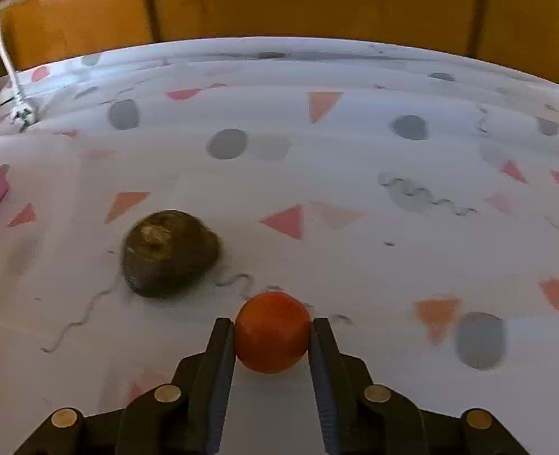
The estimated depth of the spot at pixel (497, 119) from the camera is 23.2 centimeters.
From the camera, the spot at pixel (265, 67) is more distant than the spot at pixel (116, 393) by 20.0 centimeters.
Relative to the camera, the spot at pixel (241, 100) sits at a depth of 24.9 centimeters.
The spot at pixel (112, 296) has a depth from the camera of 15.6 centimeters.
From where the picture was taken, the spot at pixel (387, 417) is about 6.8 centimeters away.
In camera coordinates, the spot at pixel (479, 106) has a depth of 23.2 centimeters.
